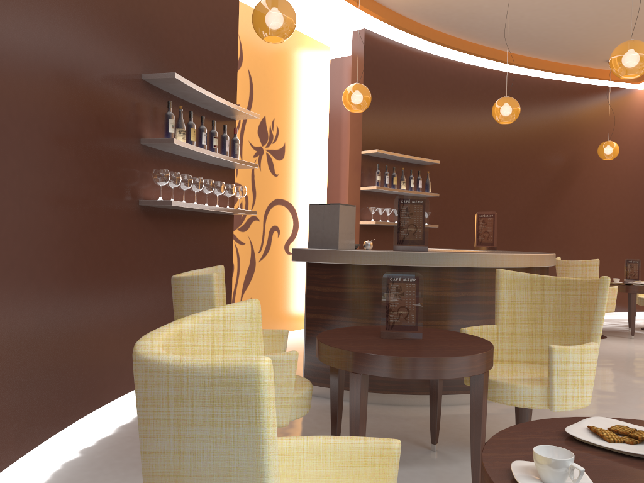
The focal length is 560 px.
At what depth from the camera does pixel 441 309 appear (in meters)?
3.95

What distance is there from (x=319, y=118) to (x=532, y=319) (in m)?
4.79

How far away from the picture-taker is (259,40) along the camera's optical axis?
6.48m

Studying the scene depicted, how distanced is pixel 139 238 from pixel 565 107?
7513 mm

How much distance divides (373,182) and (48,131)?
15.5 feet

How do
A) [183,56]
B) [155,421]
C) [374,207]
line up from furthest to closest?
[374,207]
[183,56]
[155,421]

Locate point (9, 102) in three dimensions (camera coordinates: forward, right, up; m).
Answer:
(2.47, -1.38, 0.62)

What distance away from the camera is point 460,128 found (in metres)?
8.10

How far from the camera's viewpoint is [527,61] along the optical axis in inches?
330

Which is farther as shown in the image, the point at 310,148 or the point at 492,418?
the point at 310,148

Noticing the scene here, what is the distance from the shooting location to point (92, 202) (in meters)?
3.28

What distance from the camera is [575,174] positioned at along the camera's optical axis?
8978 millimetres

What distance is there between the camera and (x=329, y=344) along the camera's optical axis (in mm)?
2598

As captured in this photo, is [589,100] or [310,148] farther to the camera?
[589,100]

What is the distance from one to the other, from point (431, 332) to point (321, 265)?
1267mm

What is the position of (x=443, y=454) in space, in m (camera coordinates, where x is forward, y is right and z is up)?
(3.08, 0.67, -1.18)

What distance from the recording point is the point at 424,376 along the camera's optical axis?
237 cm

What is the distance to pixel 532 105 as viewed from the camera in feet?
28.6

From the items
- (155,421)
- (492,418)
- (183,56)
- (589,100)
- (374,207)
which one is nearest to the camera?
(155,421)

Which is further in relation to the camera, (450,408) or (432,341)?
(450,408)

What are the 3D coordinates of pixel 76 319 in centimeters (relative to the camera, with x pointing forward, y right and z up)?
(314, -138, -44)

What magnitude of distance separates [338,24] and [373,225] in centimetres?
256

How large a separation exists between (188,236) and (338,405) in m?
2.10
